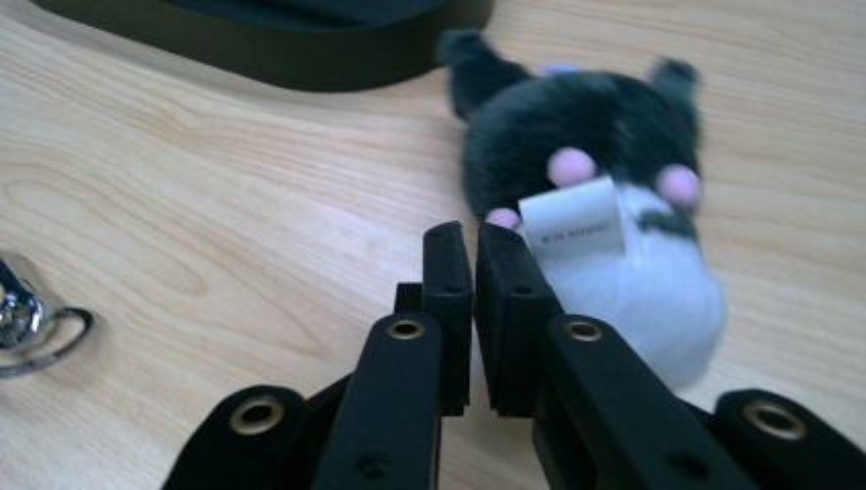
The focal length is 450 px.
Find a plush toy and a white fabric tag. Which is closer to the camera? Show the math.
Plush toy: at (568, 127), depth ≈ 11.9 cm
White fabric tag: at (572, 219), depth ≈ 9.2 cm
Depths: 9.2 < 11.9
Closer: white fabric tag
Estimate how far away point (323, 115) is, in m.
0.19
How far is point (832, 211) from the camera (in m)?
0.16
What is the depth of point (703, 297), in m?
0.10
